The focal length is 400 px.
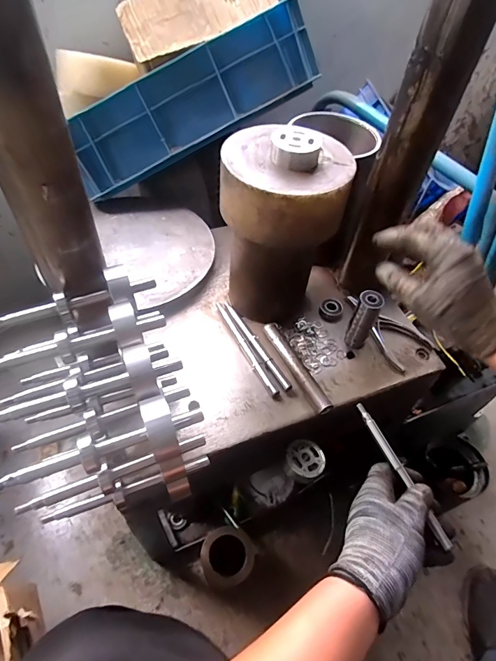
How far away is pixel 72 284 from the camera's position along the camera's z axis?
0.402 meters

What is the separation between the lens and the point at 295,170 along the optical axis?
419mm

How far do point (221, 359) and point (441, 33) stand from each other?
41.4 cm

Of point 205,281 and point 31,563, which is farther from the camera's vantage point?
point 31,563

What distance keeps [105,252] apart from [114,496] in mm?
374

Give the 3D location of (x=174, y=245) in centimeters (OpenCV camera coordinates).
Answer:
(-11.6, -13.5, 63.1)

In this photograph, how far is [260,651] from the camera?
0.953 feet

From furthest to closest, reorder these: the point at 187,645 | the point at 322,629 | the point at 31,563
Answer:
the point at 31,563
the point at 187,645
the point at 322,629

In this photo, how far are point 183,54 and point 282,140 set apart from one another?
31.3cm

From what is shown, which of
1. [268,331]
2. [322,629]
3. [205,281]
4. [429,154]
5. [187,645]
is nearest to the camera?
[322,629]

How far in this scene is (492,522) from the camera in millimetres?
840

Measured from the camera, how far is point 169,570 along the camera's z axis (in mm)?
745

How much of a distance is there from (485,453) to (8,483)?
1.007 m

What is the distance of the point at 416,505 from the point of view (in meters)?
0.374

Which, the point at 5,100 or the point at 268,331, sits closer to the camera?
the point at 5,100

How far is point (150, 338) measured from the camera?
0.540 m

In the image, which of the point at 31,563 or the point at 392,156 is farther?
the point at 31,563

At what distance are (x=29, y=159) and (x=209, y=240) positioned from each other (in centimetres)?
35.5

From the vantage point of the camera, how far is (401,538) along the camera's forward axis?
0.343m

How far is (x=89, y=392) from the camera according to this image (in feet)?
1.098

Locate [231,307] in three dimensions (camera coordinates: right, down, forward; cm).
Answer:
(-2.4, -3.4, 57.8)

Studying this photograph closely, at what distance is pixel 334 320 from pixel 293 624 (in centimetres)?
37.8

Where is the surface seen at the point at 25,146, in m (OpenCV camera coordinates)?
(-0.164, -0.135, 0.294)
